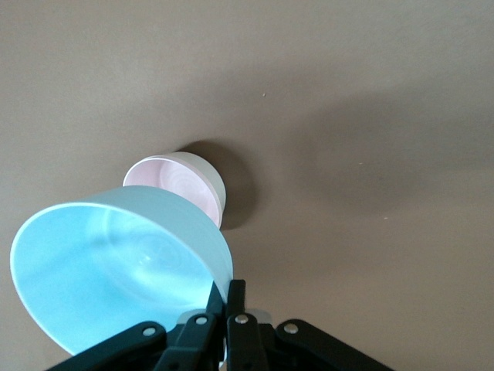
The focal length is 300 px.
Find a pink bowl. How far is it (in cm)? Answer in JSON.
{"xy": [181, 182], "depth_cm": 33.9}
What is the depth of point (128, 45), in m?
0.317
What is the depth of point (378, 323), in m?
0.379
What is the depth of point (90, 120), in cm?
37.2
